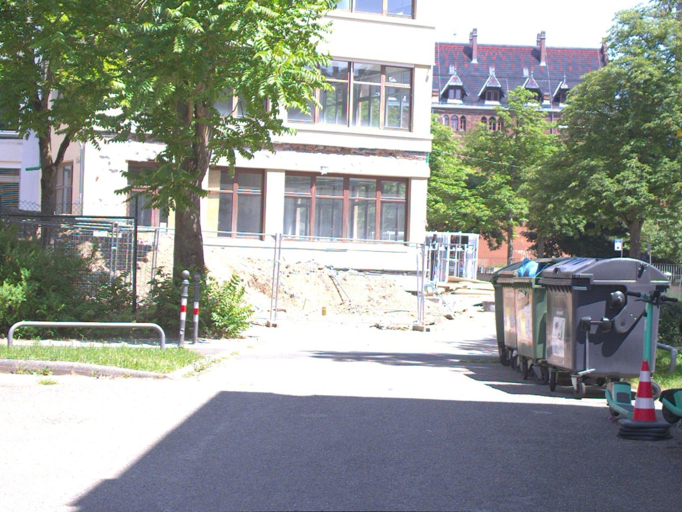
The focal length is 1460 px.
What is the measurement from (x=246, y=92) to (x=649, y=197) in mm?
42221

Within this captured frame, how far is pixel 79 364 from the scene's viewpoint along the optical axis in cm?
1557

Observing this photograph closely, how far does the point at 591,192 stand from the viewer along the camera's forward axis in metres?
64.2

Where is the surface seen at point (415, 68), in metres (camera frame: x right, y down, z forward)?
(2.78, -6.97, 54.53)

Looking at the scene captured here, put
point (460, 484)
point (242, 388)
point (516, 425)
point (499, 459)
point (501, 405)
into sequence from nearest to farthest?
point (460, 484)
point (499, 459)
point (516, 425)
point (501, 405)
point (242, 388)

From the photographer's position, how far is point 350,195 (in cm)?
5374

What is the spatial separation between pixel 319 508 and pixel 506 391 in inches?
287

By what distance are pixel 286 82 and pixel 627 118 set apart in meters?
46.2

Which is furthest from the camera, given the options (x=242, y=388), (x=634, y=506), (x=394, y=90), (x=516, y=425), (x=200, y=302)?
(x=394, y=90)

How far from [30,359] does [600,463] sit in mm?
7470

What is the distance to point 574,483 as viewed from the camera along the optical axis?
369 inches

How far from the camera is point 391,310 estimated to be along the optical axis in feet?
130

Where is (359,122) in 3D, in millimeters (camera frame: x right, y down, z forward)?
(699, -4878, 53681)

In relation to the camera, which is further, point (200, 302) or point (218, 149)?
point (218, 149)

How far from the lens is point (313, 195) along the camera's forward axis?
53.0 metres

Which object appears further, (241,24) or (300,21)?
(300,21)

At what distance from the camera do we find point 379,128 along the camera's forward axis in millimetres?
53835

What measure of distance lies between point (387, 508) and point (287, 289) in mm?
32823

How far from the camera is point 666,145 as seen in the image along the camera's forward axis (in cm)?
6506

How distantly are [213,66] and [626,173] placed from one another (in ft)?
153

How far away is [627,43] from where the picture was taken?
64635mm

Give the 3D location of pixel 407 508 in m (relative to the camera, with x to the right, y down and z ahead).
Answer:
(0.38, 1.43, 8.35)

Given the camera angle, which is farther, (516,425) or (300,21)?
(300,21)
